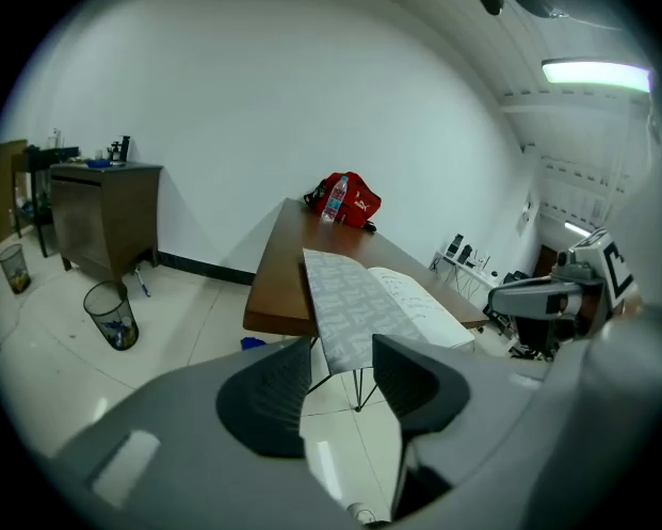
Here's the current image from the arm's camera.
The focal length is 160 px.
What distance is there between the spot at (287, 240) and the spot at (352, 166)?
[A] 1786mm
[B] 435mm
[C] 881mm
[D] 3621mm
C
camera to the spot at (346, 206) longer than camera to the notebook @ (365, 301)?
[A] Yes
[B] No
A
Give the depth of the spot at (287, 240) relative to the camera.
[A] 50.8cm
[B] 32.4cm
B
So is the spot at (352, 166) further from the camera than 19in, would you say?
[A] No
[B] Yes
B
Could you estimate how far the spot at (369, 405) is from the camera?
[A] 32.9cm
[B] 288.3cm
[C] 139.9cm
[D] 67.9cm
D
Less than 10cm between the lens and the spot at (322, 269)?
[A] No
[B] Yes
A
